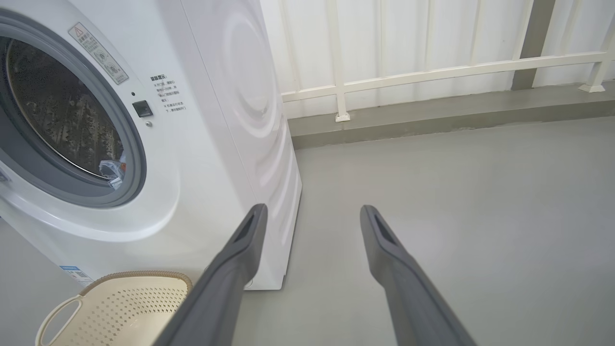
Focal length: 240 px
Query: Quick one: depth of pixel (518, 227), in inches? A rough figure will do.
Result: 18 inches.
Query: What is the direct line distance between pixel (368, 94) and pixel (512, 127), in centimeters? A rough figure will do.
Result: 47 centimeters.
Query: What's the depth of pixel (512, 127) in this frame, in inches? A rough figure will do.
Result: 28 inches.
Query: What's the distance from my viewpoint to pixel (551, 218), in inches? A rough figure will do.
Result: 18 inches.
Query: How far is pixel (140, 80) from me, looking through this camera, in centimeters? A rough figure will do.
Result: 23 centimeters.
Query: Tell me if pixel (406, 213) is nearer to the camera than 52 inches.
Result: Yes.
